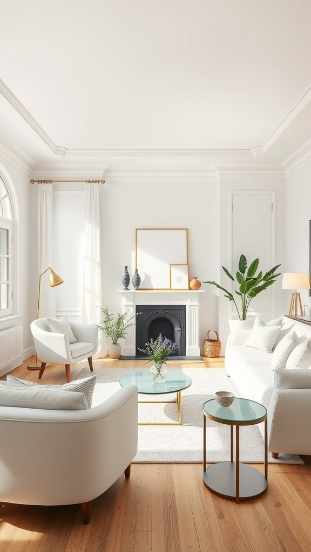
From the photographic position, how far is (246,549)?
181cm

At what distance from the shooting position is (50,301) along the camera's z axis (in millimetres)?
5863

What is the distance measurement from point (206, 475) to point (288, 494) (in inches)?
20.4

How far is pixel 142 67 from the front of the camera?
3254mm

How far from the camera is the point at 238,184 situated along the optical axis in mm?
5977

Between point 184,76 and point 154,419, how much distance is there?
3243 millimetres

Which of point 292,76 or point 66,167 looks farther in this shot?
point 66,167

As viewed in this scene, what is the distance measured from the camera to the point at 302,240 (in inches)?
210

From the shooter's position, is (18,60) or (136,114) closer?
(18,60)

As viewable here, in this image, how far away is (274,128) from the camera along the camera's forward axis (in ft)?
15.2

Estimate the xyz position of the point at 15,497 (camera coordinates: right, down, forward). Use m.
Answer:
(-0.73, 1.17, 1.93)

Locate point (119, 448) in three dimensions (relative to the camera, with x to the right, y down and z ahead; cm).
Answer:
(-22, 102, 217)

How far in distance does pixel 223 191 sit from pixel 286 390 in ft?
13.5

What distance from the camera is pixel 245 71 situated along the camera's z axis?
3.35m

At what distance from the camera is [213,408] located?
2.39 metres

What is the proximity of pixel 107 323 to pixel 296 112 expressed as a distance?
13.1 ft

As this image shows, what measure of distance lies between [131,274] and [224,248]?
158 centimetres

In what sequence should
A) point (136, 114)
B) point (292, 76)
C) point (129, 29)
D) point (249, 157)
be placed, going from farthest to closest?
point (249, 157), point (136, 114), point (292, 76), point (129, 29)

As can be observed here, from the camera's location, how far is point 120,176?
6.11 meters

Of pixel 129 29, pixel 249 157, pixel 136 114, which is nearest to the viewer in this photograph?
pixel 129 29

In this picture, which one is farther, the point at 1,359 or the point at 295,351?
the point at 1,359

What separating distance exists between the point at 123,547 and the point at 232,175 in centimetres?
528

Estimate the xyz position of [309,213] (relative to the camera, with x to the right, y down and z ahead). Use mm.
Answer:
(2118, -857, 5031)
